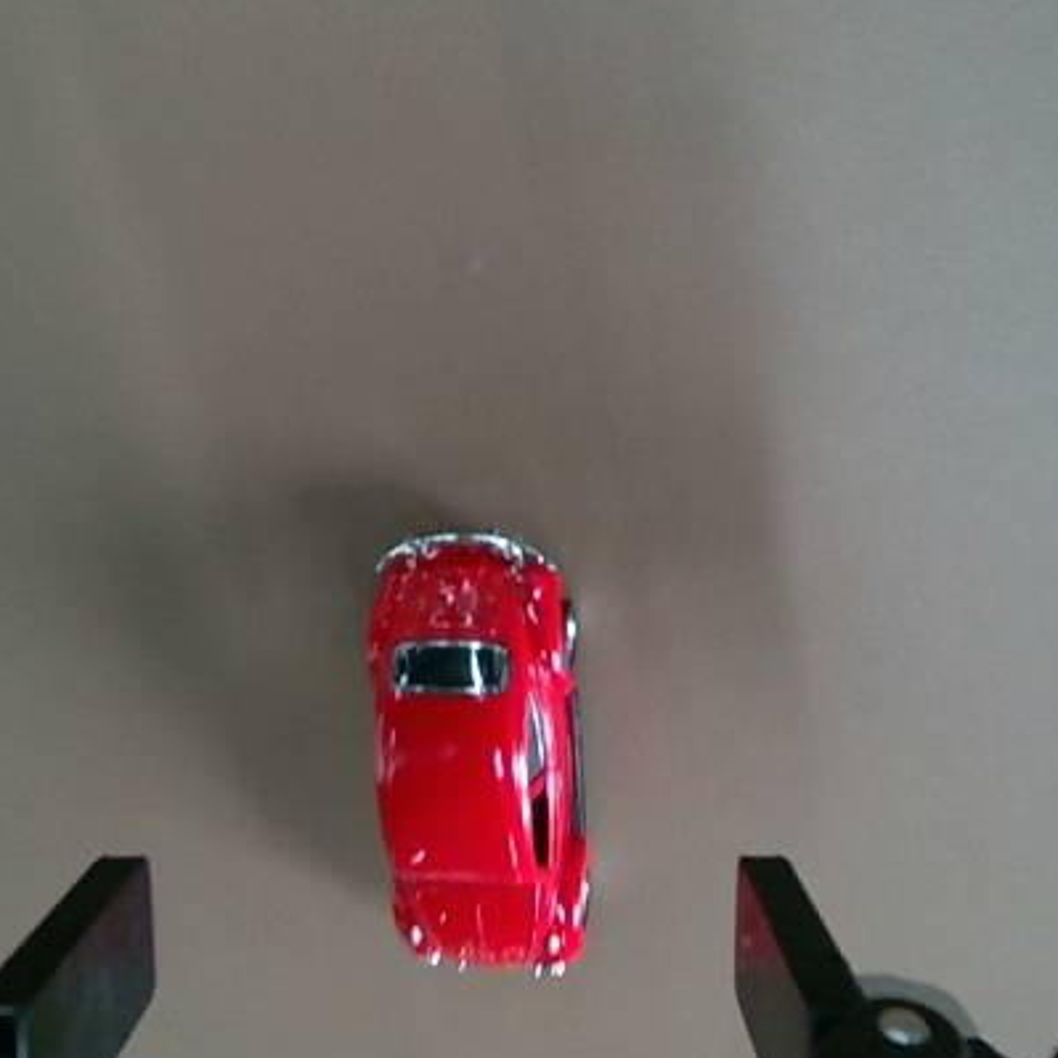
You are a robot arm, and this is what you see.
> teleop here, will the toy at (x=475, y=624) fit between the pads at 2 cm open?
no
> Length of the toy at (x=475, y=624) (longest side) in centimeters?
9.7 cm
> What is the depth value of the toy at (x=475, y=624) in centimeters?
20.9 cm
